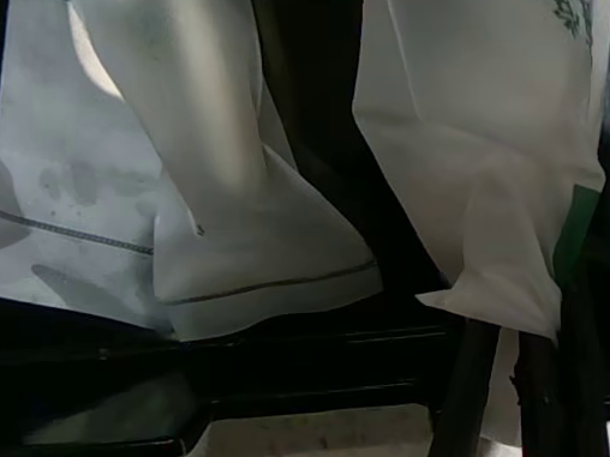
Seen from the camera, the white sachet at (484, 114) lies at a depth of 10.5 centimeters.
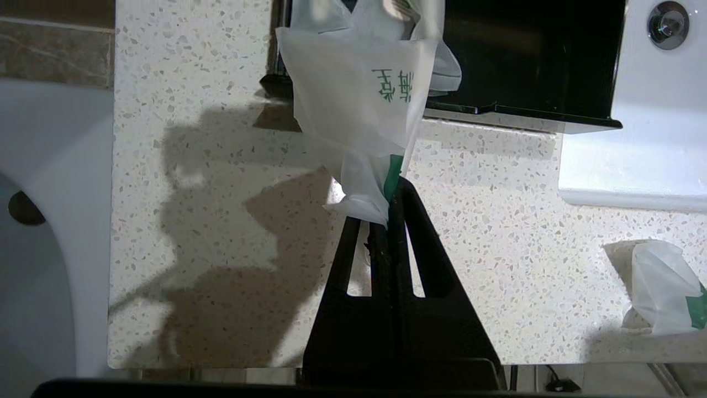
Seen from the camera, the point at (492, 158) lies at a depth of 26.8 centimeters.
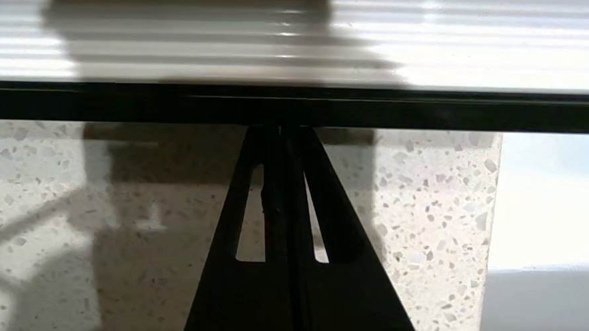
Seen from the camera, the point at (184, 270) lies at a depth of 18.6 centimeters.
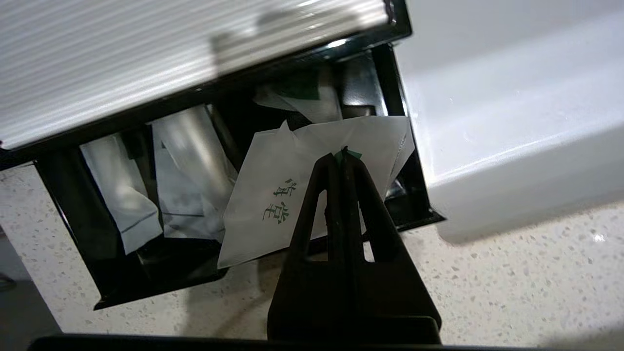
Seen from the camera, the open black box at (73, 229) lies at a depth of 18.7 centimeters.
